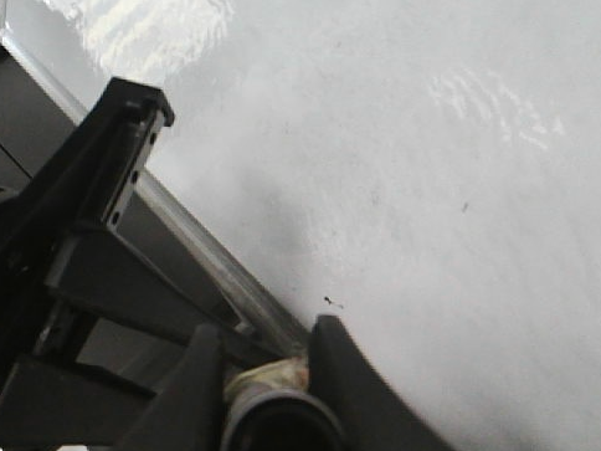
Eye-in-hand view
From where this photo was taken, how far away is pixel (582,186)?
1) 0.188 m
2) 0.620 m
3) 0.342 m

1

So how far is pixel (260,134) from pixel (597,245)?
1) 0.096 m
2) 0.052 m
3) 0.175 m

3

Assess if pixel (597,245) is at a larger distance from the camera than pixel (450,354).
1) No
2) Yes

1

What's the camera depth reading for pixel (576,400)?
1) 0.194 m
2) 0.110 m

1

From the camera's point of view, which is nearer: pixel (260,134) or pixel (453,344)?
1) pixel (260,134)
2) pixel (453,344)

2

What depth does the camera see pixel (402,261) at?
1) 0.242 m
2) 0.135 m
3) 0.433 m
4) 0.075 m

1

